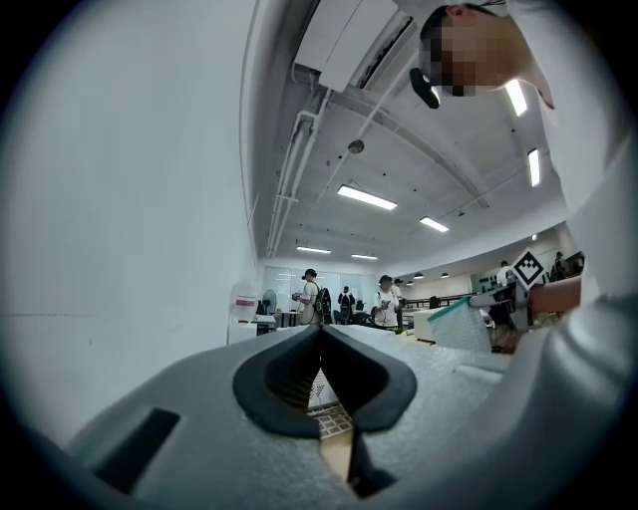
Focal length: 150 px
How far would I have to move to get from the spot at pixel (241, 324) to the spot at pixel (376, 234) in a straight line in meters? Format: JSON
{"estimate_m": 5.55}

Which is at a greater distance from the camera, the spot at pixel (350, 144) or the spot at pixel (365, 147)? Format: JSON
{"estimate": "spot at pixel (365, 147)"}

I'm wondering how far the spot at pixel (365, 147) is from the spot at pixel (352, 155). (in meters) Format: JSON
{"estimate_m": 0.30}

depth of the spot at pixel (352, 155)
(in meters) Format: JSON
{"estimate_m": 2.61}

